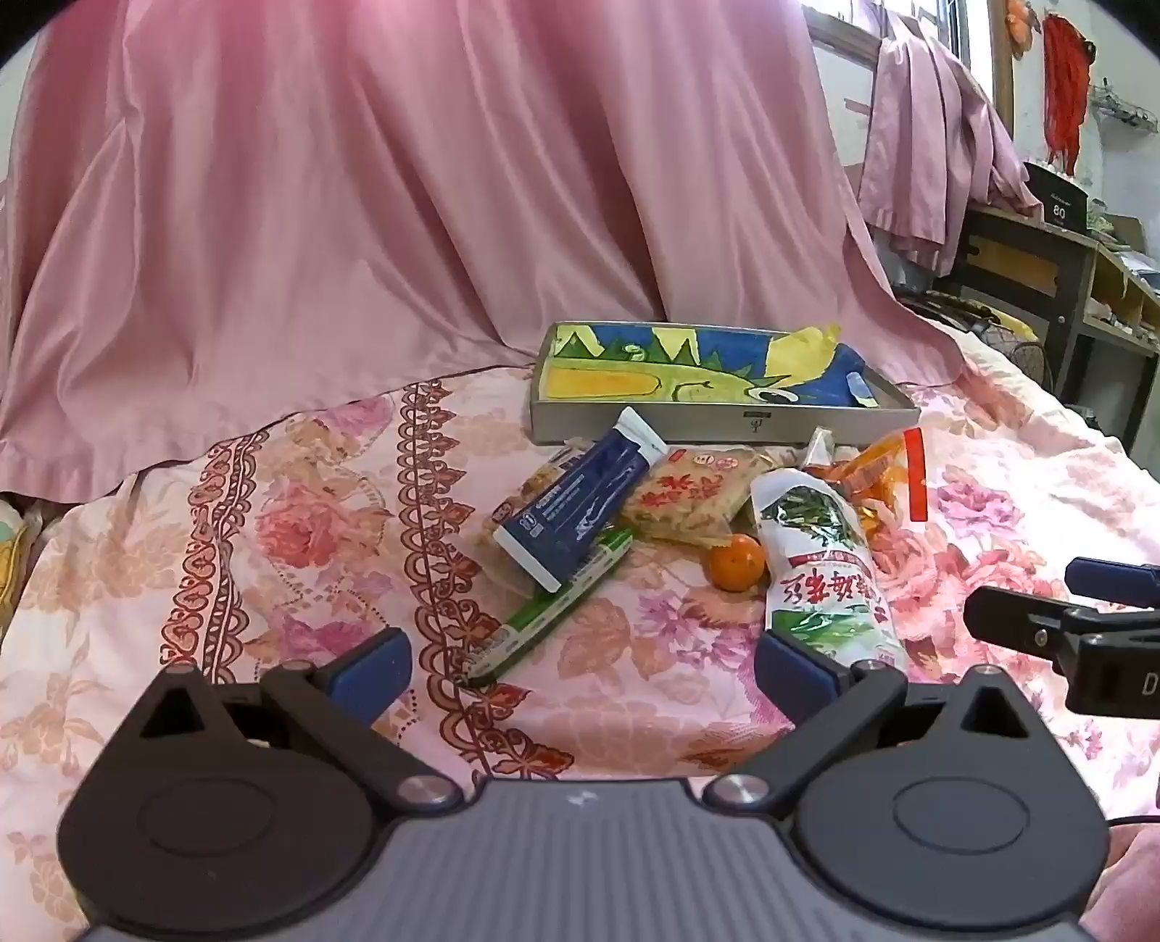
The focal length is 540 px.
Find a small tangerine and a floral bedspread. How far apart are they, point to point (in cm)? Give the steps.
Small tangerine: at (736, 562), depth ≈ 30.4 cm
Floral bedspread: at (291, 551), depth ≈ 31.3 cm
Offset in the image plane ≈ 28.0 cm
Depth offset = 31.3 − 30.4 = 0.9 cm
Distance = √(offset in the image plane² + depth offset²) = √(28.0² + 0.9²) = 28.0 cm
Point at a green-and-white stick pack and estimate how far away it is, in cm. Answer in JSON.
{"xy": [548, 606], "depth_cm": 28.1}
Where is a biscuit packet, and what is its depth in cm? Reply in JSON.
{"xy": [689, 497], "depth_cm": 33.6}
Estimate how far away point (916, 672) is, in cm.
25.4
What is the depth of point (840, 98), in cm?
65.1
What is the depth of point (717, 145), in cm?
54.8
